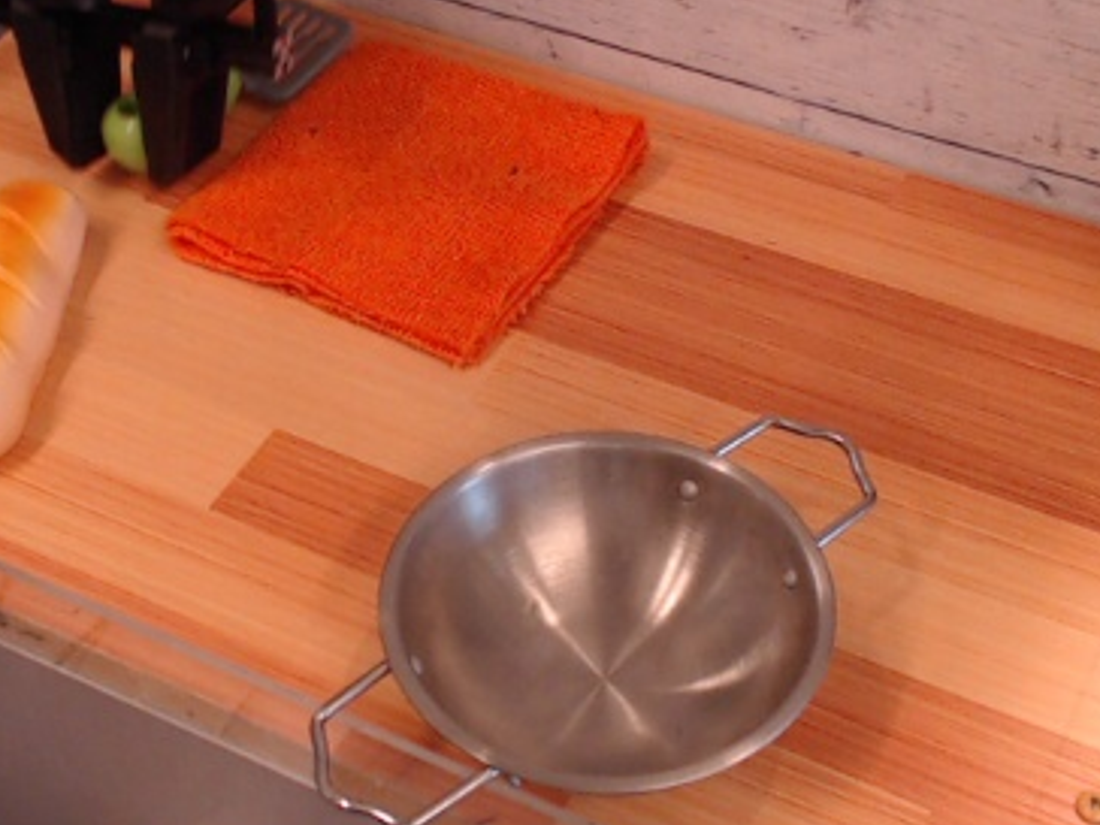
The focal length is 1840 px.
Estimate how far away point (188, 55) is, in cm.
49.8
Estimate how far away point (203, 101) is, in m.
0.529
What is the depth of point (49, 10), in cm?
51.0
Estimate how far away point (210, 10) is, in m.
0.503
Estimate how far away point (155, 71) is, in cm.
50.2
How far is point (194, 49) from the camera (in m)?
0.500
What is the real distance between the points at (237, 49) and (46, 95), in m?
0.063
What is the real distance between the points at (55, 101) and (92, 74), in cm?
1.7
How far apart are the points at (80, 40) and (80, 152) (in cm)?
3.3
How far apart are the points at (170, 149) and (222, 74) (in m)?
0.027
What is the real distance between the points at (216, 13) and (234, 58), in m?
0.015
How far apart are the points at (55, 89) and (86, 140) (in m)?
0.024
